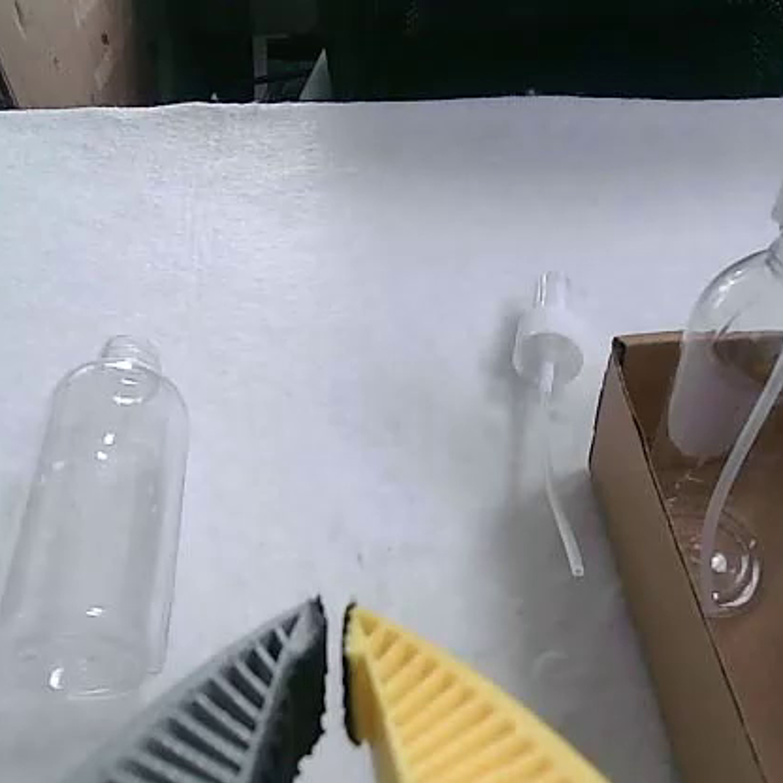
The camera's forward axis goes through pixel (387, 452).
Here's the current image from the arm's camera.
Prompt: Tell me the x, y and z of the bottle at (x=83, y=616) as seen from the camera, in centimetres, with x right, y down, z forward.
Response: -8.5, 4.5, 23.6

